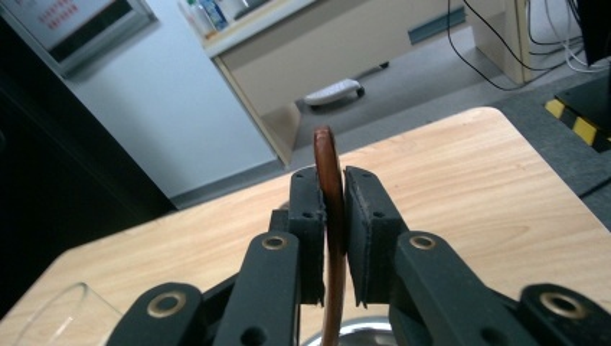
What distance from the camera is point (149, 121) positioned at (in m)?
1.611

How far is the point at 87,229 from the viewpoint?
1.487m

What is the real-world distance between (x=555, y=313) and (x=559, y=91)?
4.876ft

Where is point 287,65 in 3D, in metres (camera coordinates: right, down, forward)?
(-0.075, -0.477, 1.392)

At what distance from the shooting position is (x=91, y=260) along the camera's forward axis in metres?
0.537

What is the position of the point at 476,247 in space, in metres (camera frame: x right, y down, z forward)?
(0.128, 0.055, 0.231)

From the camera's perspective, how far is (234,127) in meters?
1.602

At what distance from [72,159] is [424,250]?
1680mm

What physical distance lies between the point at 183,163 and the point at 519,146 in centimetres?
170.7

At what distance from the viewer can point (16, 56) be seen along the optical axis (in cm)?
123.5

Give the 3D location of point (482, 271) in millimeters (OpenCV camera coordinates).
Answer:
(123, 69, 216)

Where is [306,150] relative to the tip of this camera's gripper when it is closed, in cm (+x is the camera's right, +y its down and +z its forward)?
(0.1, -12.8, 160.4)

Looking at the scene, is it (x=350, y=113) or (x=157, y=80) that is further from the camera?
(x=350, y=113)

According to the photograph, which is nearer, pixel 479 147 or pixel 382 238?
pixel 382 238

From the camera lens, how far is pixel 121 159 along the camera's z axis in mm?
1482

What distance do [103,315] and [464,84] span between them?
1616mm

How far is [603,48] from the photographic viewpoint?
1.053 meters

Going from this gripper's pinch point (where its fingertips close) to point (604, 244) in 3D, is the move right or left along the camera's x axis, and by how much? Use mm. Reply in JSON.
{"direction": "right", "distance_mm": 178}

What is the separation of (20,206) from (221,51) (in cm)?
105.7

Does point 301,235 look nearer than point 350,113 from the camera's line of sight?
Yes

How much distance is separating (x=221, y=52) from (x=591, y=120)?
4.530 ft

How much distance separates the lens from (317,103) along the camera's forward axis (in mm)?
1967

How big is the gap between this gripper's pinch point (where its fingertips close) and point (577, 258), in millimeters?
188

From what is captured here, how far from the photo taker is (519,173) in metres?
0.262

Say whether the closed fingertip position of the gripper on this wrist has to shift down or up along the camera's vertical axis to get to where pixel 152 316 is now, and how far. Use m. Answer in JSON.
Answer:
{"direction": "down", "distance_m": 0.017}

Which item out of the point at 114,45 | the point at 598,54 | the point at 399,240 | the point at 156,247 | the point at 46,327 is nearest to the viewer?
the point at 399,240

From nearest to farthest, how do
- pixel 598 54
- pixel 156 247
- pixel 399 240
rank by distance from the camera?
pixel 399 240 < pixel 156 247 < pixel 598 54
